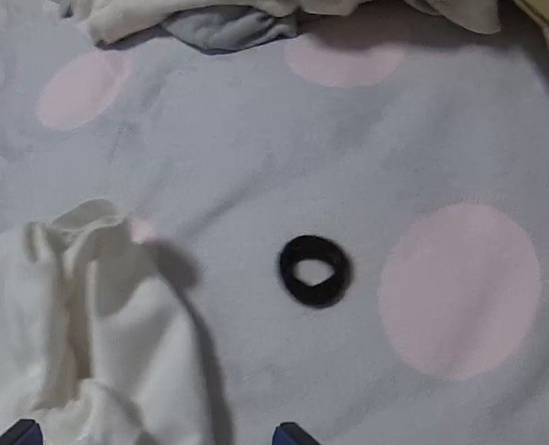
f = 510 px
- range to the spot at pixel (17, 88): 0.36 meters
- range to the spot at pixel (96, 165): 0.29 meters
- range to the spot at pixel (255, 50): 0.29 meters
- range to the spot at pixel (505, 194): 0.22 meters
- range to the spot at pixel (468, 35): 0.25 meters
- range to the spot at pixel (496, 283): 0.20 meters
